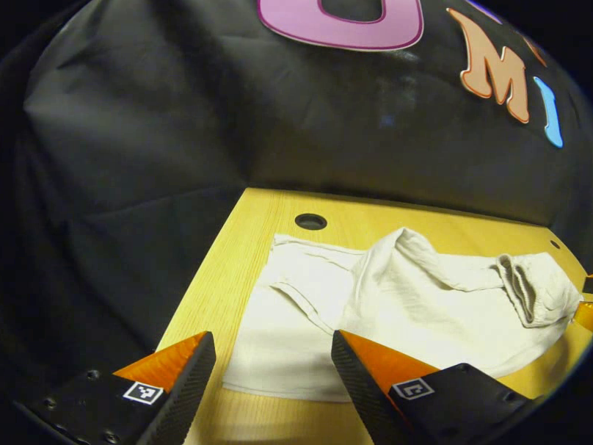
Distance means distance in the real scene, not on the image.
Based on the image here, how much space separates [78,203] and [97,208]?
48 millimetres

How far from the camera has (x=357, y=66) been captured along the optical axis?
299mm

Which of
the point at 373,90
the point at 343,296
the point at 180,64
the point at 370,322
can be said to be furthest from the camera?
the point at 373,90

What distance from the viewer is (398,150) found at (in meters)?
0.406

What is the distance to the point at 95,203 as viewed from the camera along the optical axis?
0.332 meters

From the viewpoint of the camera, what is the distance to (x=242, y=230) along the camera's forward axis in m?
0.339

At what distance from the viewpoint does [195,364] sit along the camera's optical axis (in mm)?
90

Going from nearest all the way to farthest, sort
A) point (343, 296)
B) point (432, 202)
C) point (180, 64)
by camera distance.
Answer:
1. point (343, 296)
2. point (180, 64)
3. point (432, 202)

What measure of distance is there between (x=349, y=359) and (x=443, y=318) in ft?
0.493

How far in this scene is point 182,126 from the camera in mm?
339

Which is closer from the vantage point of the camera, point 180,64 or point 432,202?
point 180,64

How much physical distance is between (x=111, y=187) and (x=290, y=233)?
13.82 inches

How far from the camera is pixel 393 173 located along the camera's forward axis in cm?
44.2

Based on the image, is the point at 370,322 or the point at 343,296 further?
the point at 343,296

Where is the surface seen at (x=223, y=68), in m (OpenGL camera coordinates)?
(-0.107, 0.281, -0.285)

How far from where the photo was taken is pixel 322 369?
0.470 feet

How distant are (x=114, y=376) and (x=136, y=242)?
441 mm

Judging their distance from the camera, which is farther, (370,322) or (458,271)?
(458,271)

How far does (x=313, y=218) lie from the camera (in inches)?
15.57

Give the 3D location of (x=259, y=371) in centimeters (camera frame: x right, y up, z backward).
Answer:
(-2.5, -12.4, -13.9)

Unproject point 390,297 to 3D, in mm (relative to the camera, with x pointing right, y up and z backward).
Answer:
(101, -87, -222)

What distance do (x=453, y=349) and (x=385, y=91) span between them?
425mm

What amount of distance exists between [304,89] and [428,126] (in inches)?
9.64
